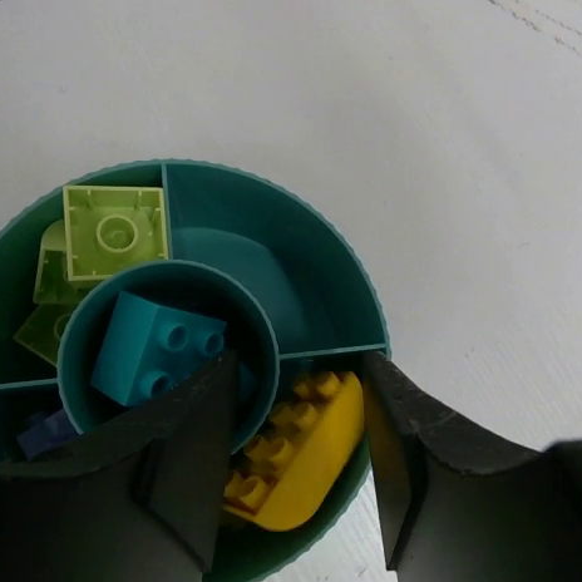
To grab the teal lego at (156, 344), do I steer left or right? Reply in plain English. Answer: The side of the gripper that the teal lego at (156, 344) is on is the left.
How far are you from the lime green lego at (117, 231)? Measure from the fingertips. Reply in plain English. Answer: From the end effector fingertips to the lime green lego at (117, 231) it is 78mm.
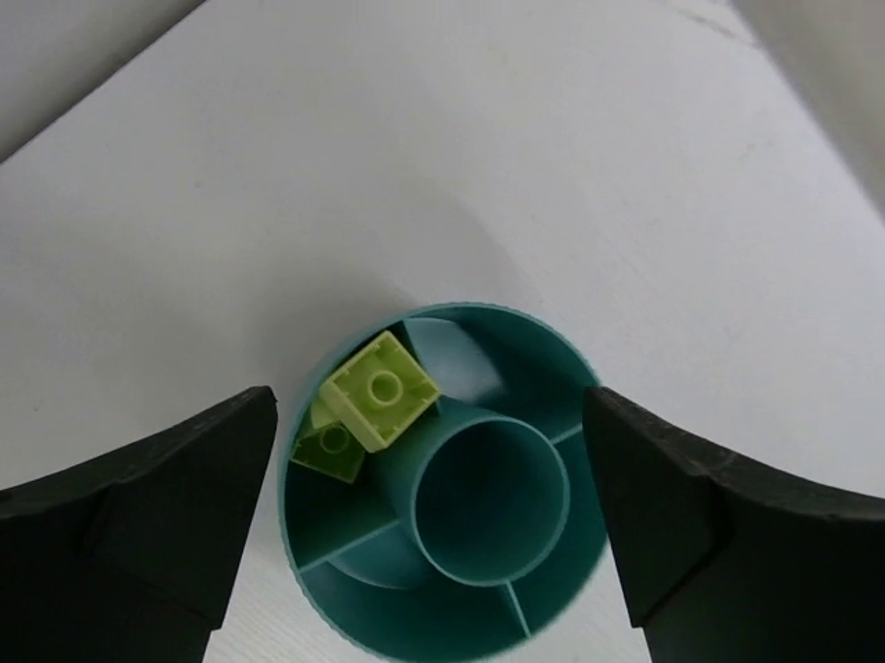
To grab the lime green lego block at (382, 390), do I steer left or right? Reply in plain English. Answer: The side of the gripper that the lime green lego block at (382, 390) is on is the left.
